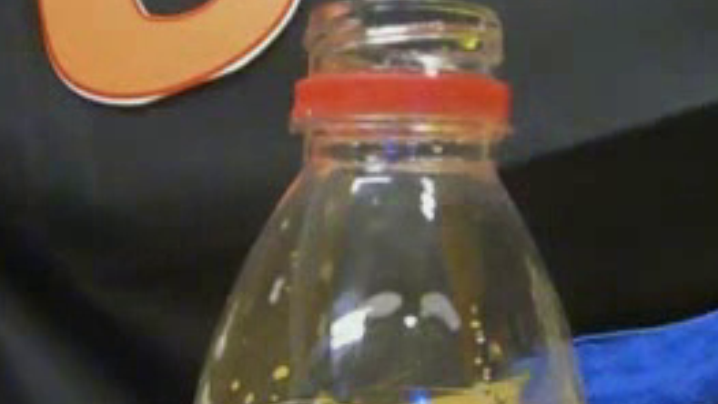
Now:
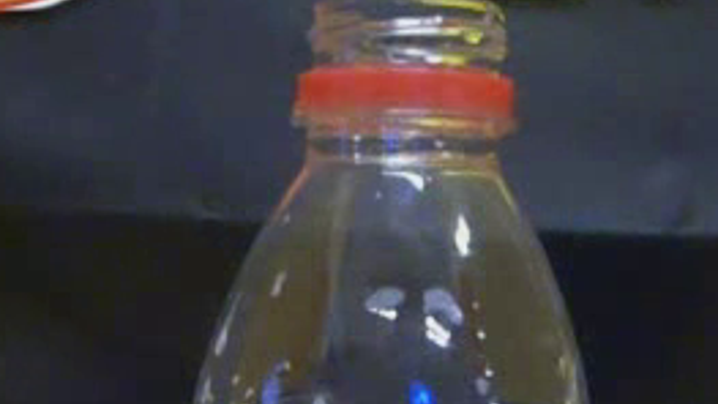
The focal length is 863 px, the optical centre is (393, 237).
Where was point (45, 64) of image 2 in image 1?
[257, 111]
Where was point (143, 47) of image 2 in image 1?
hidden
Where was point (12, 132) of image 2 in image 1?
[262, 163]
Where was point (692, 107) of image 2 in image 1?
out of view
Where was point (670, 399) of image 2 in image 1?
out of view
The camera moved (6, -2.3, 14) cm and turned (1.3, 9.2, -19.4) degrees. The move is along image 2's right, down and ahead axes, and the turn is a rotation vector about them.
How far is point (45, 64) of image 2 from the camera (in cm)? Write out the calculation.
Match in image 1: (257, 111)
Lens distortion: too large to triangulate
Estimated depth ≈ 50.8 cm
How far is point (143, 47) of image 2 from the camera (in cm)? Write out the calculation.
Match in image 1: hidden, so can't triangulate
Estimated depth ≈ 50.4 cm
